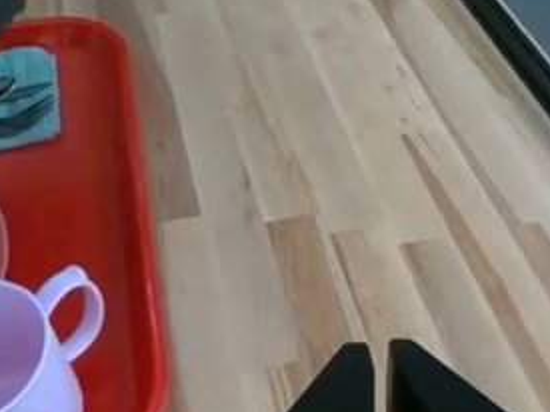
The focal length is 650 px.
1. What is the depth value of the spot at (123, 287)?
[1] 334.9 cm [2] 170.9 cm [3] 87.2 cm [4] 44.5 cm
4
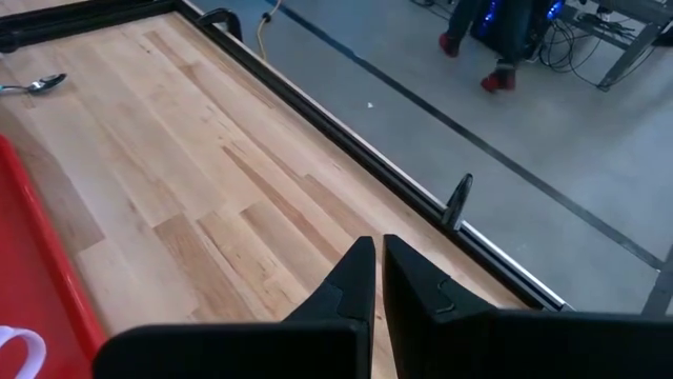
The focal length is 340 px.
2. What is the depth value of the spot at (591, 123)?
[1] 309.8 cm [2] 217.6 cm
2
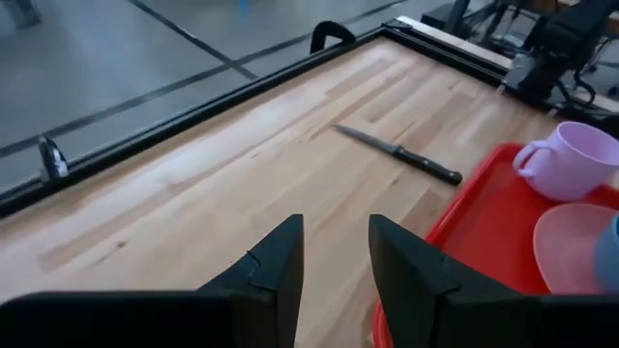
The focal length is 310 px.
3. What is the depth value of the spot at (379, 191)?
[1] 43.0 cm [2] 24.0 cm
1
